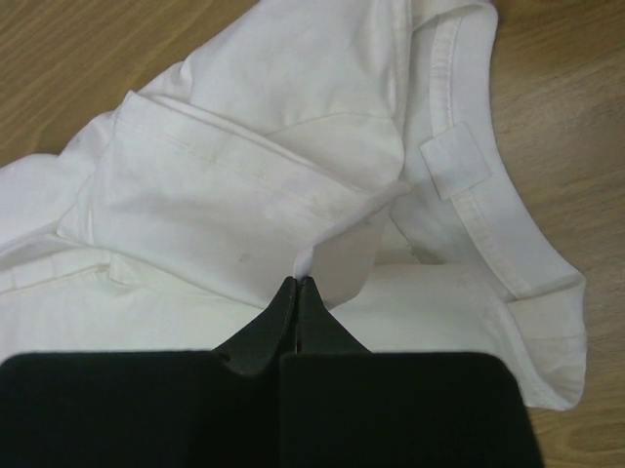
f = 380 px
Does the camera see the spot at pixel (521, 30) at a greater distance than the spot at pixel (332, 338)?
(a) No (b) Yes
(b)
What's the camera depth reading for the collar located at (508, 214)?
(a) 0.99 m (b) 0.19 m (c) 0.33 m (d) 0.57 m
(b)
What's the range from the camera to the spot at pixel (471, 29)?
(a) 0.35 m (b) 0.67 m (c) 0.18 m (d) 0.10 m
(c)
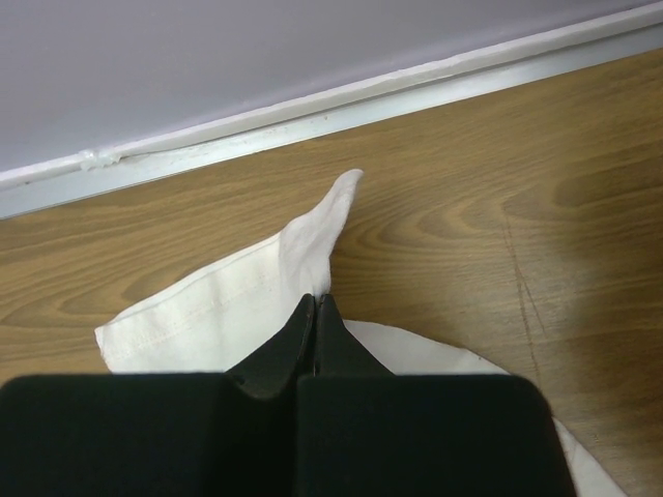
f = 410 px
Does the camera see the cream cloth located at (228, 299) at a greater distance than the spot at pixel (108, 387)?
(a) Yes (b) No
(a)
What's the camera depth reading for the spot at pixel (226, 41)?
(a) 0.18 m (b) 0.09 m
(a)
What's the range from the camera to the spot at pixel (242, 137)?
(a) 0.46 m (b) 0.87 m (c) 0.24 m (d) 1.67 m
(c)
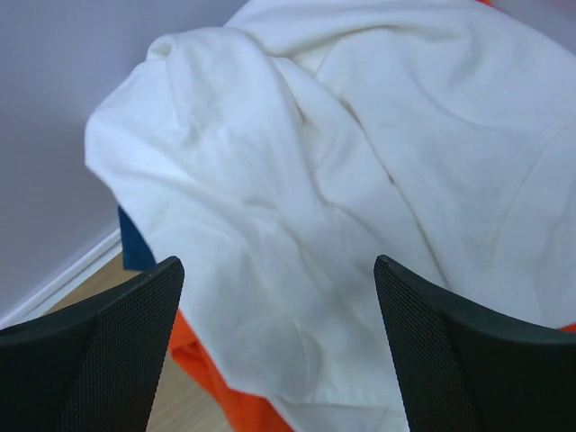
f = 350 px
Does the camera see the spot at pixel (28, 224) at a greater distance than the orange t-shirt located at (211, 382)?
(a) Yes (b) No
(a)
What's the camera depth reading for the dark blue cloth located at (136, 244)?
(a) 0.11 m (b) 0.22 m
(b)
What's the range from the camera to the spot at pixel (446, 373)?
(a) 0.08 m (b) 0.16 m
(a)
